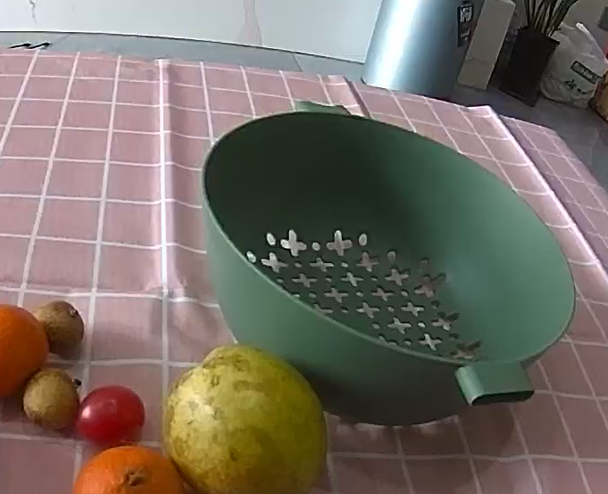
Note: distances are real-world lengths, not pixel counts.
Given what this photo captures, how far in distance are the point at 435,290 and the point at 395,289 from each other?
0.084 feet

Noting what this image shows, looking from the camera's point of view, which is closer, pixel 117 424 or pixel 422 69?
pixel 117 424

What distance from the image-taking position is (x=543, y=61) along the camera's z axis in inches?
78.23

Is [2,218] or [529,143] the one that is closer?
[2,218]

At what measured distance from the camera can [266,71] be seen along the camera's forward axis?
2.098 ft

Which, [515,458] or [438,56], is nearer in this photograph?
[515,458]

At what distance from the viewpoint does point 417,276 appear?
0.42 metres

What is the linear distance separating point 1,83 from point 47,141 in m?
0.11

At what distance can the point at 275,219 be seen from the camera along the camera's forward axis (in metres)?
0.40

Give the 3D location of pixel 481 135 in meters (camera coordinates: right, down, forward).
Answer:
(0.181, -0.117, 0.657)

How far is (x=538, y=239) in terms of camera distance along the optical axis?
369mm

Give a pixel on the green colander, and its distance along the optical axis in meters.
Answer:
(388, 265), 0.430 meters

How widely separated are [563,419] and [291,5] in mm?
1575

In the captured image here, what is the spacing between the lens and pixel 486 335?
38.0 centimetres

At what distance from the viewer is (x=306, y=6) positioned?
175.3cm

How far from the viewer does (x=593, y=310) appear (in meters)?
0.47

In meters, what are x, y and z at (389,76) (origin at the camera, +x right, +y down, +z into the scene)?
(0.233, -0.447, 1.703)

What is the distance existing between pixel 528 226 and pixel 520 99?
5.968ft
